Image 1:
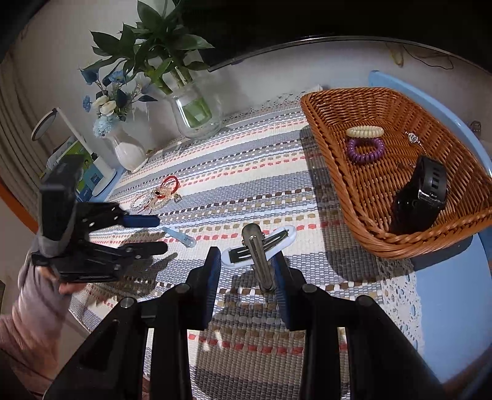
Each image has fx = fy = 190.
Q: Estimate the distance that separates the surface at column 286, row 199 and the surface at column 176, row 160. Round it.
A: 33 cm
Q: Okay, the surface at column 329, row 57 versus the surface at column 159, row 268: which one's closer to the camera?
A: The surface at column 159, row 268
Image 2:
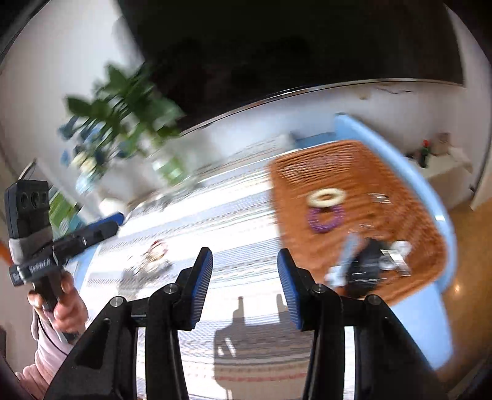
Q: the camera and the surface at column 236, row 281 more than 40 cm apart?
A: No
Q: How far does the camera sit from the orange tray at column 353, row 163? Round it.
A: 32 cm
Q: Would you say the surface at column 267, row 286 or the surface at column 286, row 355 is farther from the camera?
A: The surface at column 267, row 286
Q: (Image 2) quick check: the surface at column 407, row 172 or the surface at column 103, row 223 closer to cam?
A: The surface at column 103, row 223
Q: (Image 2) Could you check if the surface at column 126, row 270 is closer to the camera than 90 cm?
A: Yes
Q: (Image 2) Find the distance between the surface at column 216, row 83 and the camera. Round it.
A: 31 cm
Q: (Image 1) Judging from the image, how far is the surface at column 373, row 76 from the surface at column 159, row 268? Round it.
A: 57 cm
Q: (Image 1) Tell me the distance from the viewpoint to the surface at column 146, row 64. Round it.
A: 30 cm
